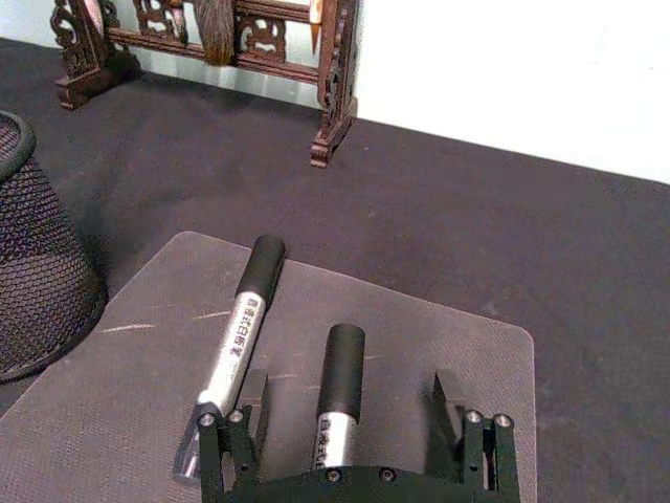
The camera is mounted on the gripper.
Quick check: how far is the surface at (270,345) from the surface at (607,347)?
=> About 189mm, straight-line.
Measure how far the surface at (459,417) and the surface at (644,460) are from each other.
=> Estimated: 114mm.
Next: the surface at (459,417) or the surface at (270,345), which is closer to the camera?
=> Should be the surface at (459,417).
Depth estimate for the surface at (644,460), please.
=> The surface at (644,460) sits about 187mm away.
distance the surface at (154,363) and the surface at (564,28)
=> That's roughly 364mm.
Camera-to-surface at (154,363) range?
=> Its depth is about 204mm.
